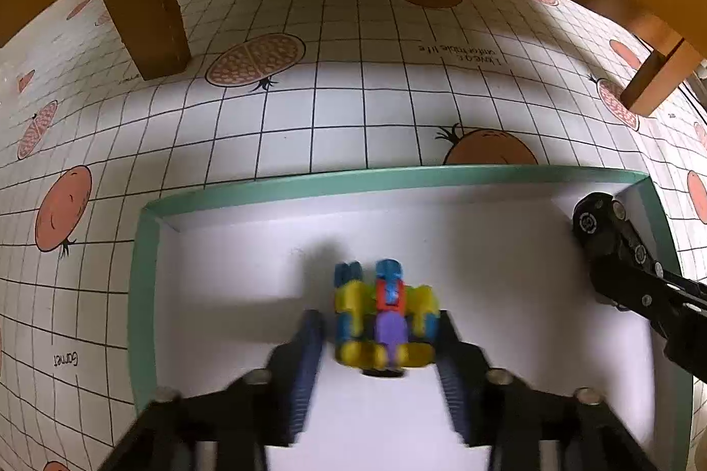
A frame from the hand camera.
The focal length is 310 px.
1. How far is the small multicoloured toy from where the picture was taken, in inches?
3.9
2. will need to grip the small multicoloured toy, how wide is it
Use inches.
1.4
